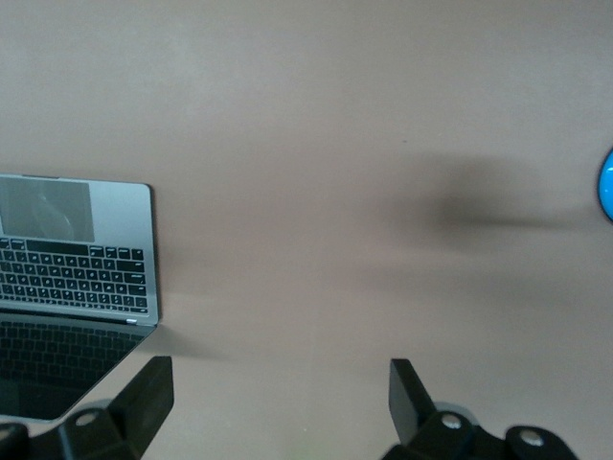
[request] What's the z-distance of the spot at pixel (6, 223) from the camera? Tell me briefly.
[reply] Close to 20.4 inches.
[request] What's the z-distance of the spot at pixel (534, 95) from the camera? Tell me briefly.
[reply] Close to 17.1 inches.
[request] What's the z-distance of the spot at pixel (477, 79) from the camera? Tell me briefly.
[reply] Close to 17.1 inches.
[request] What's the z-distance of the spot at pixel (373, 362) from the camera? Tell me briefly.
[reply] Close to 21.5 inches.
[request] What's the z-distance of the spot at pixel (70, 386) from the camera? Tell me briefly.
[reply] Close to 16.0 inches.
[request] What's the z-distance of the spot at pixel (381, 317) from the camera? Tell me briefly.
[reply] Close to 20.7 inches.
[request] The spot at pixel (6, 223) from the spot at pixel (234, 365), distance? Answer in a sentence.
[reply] I'd say 15.1 inches.
